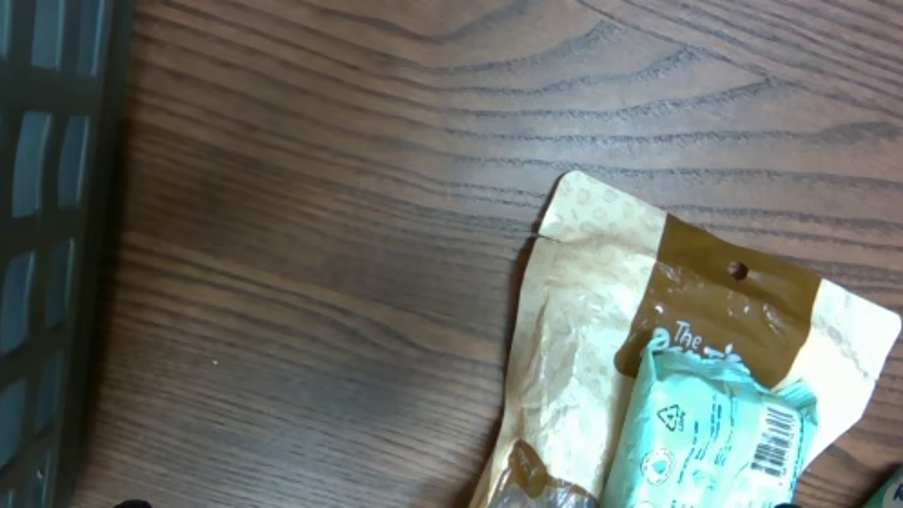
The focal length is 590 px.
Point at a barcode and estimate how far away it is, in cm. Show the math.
Location: (776, 438)
Edges: (768, 473), (783, 411)
Size in the image = sqrt((783 - 768)^2 + (473 - 411)^2) = 64 px
Actual size: about 2.3 cm
Distance from the camera = focal length * actual size / size in the image = 590 * 2.3 / 64 = 21.2 cm
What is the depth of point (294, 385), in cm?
24.1
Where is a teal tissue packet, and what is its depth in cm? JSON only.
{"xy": [717, 434], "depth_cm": 20.5}
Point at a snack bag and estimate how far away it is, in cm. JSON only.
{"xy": [635, 280], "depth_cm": 21.4}
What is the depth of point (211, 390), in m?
0.241
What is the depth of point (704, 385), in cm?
20.7
